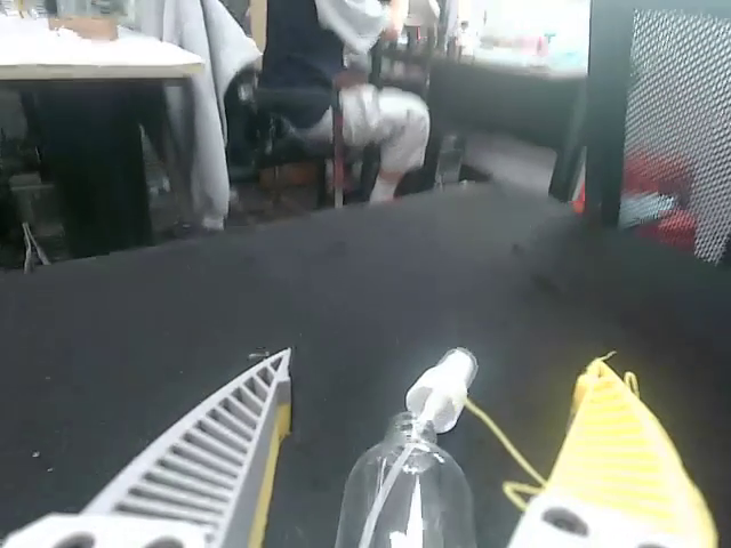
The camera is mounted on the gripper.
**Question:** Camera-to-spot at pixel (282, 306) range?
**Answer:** approx. 31.4 cm

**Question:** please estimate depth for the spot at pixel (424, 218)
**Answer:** approx. 45.3 cm

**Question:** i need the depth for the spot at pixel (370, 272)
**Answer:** approx. 36.0 cm

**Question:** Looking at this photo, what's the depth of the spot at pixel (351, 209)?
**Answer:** approx. 45.7 cm

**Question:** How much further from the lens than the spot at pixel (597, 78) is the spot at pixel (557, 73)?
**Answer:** approx. 120.8 cm

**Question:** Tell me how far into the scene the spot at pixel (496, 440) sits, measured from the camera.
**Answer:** approx. 23.6 cm

